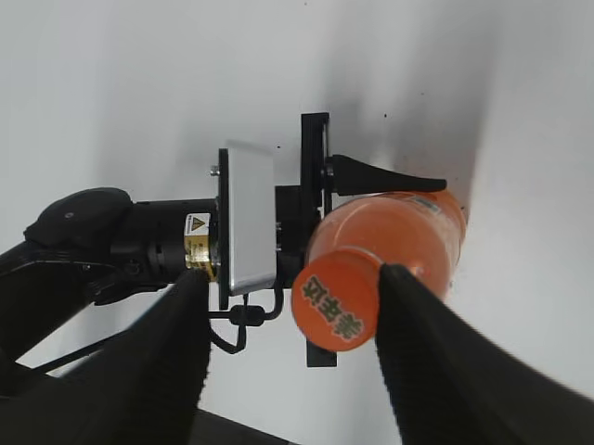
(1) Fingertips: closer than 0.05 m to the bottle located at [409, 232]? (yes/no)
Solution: No
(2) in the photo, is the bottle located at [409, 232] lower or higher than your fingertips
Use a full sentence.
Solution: The bottle located at [409, 232] is higher in the photo.
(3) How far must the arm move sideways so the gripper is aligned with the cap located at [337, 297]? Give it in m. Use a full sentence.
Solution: Seen from the wrist camera, the cap located at [337, 297] is offset from the fingertips by 0.013 m to the right.
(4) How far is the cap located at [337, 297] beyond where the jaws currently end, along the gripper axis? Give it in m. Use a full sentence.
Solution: Counting only the direction the gripper points, the cap located at [337, 297] is ahead of the jaw tips by 0.017 m.
